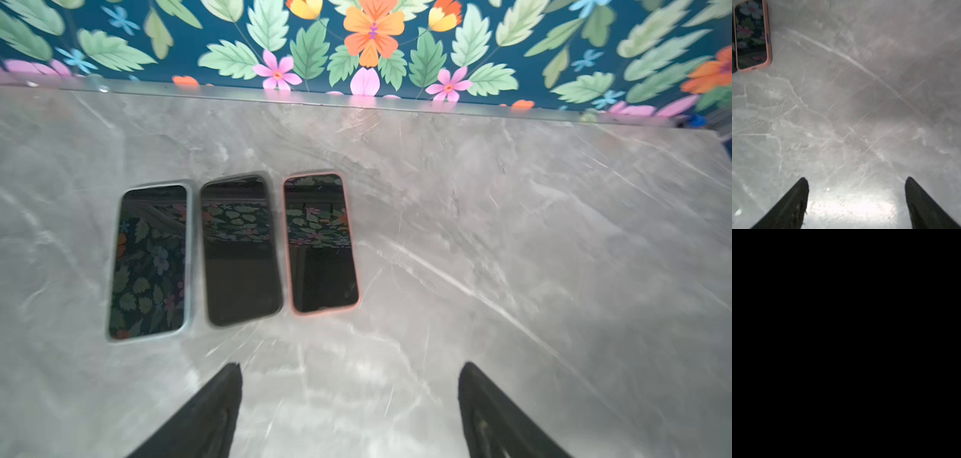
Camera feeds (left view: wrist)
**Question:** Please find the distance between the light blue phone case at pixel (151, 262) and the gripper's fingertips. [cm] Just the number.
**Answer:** 25.6

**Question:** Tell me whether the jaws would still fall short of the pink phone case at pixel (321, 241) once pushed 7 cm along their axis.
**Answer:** yes

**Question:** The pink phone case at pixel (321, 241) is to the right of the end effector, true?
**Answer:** no

